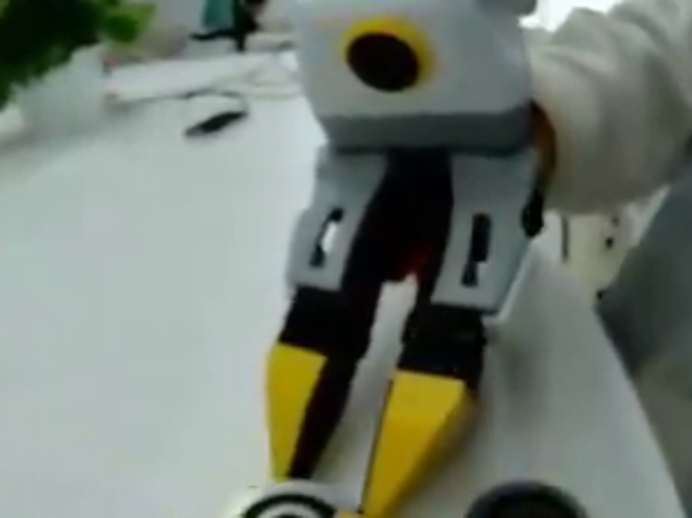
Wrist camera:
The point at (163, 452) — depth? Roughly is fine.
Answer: around 6 in
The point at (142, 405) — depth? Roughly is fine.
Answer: around 7 in
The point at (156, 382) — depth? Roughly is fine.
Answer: around 8 in
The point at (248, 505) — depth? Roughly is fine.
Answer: around 5 in
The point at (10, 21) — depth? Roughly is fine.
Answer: around 20 in
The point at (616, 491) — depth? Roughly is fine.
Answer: around 6 in
